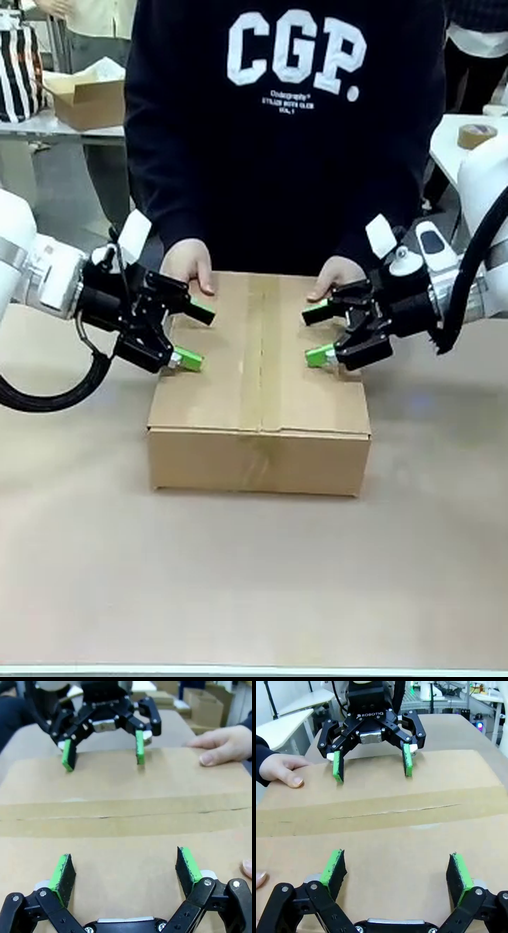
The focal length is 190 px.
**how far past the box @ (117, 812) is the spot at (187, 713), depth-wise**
1581 mm.

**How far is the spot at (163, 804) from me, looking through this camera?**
I'd say 192 mm.

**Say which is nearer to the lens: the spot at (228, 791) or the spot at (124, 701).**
the spot at (228, 791)

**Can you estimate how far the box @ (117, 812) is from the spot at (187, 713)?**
Just about 1973 mm.

